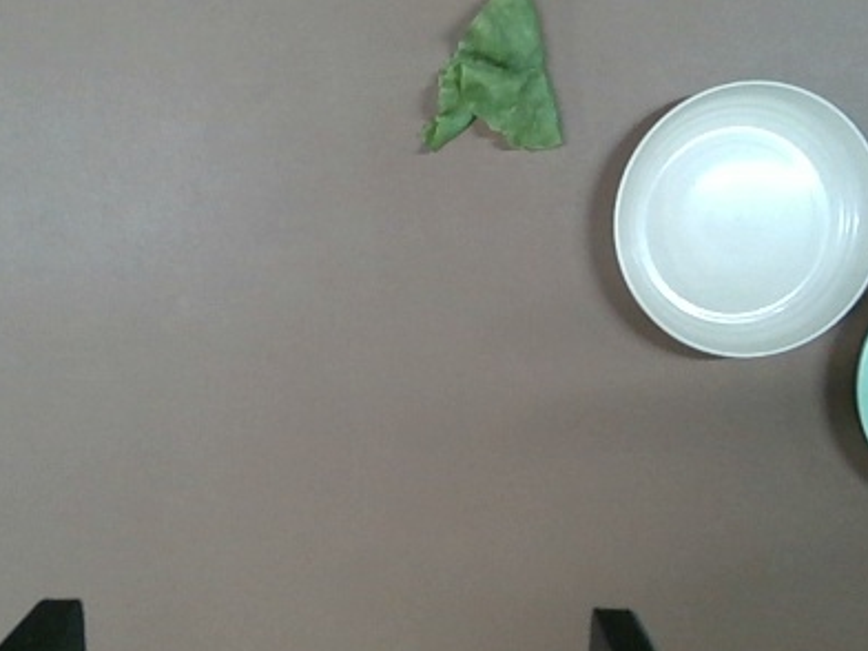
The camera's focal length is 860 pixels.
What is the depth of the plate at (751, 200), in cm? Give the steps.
Real size ≈ 19.6 cm
Opposite edges: (749, 83), (749, 355)
Apparent size = 355 - 83 = 272 px
Depth = focal length · real size / apparent size = 860 · 19.6 / 272 = 62.0 cm
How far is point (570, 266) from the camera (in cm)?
64.2
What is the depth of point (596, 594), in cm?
67.1
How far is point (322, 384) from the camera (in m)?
0.650
